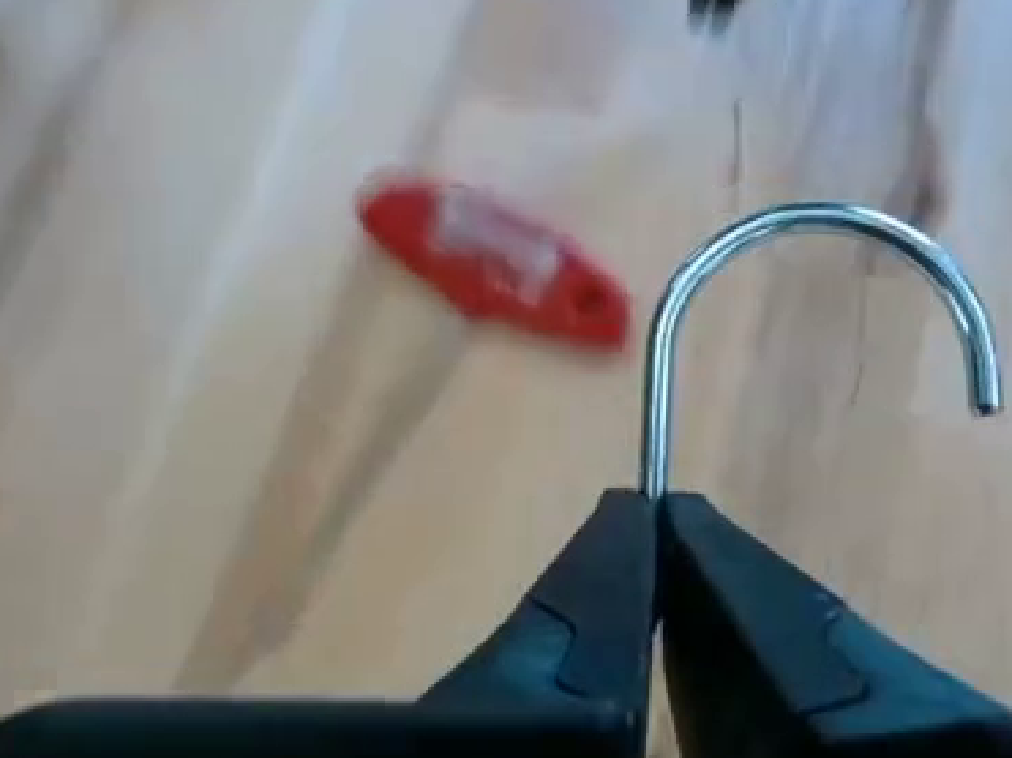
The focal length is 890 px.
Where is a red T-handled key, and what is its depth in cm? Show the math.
Pixel: (497, 263)
Edges: (467, 315), (520, 216)
Apparent span = sqrt((520 - 467)^2 + (315 - 216)^2) = 112 px
True span ≈ 2.6 cm
Distance = focal length * true span / apparent span = 890 * 2.6 / 112 = 20.7 cm
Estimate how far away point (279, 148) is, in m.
0.248
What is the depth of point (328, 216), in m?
0.238
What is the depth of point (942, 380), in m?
0.195
